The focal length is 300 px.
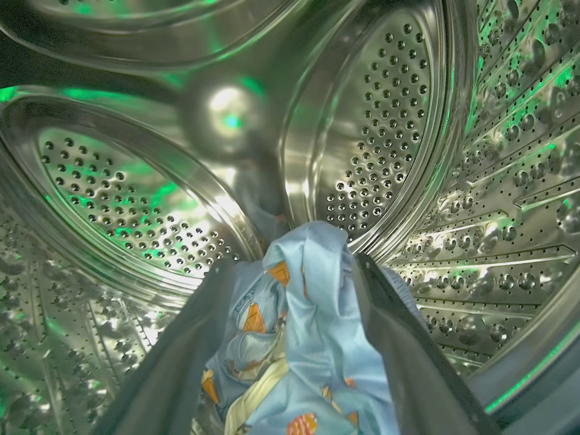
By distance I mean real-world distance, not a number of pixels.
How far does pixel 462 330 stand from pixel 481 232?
0.312ft

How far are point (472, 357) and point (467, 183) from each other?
0.174 meters

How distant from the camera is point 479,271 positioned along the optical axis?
0.897 ft

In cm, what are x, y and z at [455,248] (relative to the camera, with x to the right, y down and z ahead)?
(17.5, 3.3, 30.6)

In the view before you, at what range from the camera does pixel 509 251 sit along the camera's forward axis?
9.91 inches

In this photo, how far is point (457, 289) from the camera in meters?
0.286

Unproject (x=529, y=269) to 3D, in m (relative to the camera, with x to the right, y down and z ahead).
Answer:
(0.196, 0.043, 0.232)

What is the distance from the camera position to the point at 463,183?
1.040 ft

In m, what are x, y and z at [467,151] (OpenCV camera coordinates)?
(0.194, -0.072, 0.313)

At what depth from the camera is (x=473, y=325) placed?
255 mm

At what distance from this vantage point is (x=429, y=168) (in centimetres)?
35.2

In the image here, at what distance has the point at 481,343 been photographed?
0.793 feet

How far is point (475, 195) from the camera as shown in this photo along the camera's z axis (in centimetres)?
29.9

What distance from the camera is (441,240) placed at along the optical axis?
1.065ft
